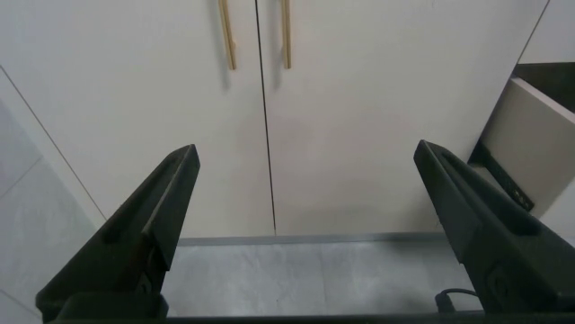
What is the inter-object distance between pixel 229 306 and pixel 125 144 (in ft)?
1.413

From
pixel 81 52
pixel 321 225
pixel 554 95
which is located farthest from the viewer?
pixel 321 225

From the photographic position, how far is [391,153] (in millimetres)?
534

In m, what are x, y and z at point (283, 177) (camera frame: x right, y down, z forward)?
(-0.006, 0.021, 0.560)

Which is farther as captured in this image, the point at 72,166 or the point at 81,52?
the point at 72,166

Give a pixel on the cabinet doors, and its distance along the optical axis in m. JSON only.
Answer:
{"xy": [269, 107], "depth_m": 0.463}

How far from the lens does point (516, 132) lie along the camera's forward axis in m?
0.492

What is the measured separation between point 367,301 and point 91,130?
0.666 meters

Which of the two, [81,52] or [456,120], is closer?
[81,52]

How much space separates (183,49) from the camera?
1.315ft

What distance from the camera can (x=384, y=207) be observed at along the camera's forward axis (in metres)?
0.631

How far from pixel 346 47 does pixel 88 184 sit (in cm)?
52.6

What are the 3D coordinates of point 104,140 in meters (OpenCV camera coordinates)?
(-0.309, -0.044, 0.494)

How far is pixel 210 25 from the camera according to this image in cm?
38.2

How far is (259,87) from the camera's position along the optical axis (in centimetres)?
44.1

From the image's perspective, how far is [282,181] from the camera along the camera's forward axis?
56.7cm

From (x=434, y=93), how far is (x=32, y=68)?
0.599 m

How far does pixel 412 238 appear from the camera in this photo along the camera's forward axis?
77.3 centimetres
